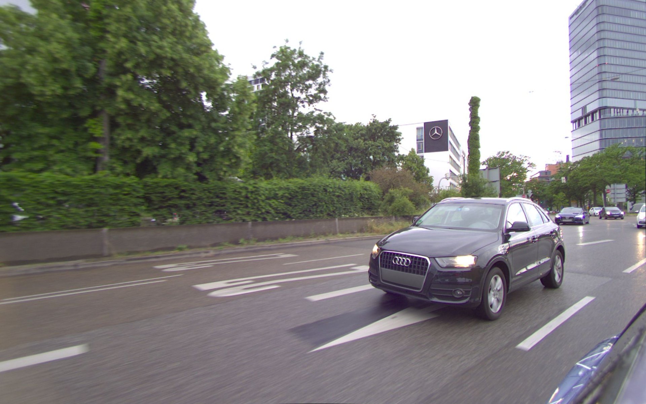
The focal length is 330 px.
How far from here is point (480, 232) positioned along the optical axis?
15.3ft

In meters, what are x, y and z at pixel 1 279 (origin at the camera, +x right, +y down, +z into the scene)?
(-7.33, 1.80, 7.73)

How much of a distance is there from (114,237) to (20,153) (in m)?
4.21

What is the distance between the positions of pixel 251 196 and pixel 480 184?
1774cm

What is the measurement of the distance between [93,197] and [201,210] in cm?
366

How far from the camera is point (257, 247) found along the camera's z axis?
12505 millimetres

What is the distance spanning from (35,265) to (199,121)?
7271 mm

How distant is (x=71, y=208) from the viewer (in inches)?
395

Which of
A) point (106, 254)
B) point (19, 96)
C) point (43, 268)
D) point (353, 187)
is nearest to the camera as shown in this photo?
point (43, 268)

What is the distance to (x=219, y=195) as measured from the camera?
1335cm

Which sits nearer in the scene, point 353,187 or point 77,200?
point 77,200

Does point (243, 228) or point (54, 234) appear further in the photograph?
point (243, 228)

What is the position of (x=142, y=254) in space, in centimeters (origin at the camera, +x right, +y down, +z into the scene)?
(-545, 168, 1032)

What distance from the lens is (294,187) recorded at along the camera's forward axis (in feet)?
52.6

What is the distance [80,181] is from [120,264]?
2837 mm

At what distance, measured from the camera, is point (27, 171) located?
10.8 metres

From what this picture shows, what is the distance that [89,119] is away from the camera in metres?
11.3

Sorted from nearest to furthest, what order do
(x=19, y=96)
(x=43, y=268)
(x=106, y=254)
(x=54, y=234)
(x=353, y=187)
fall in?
(x=43, y=268), (x=54, y=234), (x=106, y=254), (x=19, y=96), (x=353, y=187)

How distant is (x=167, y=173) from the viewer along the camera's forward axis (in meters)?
12.3

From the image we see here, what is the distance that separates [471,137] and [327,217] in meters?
21.5

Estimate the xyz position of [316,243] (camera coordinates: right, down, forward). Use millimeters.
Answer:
(-111, 1865, 14245)

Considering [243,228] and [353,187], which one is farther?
[353,187]

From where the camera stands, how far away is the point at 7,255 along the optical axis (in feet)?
28.1
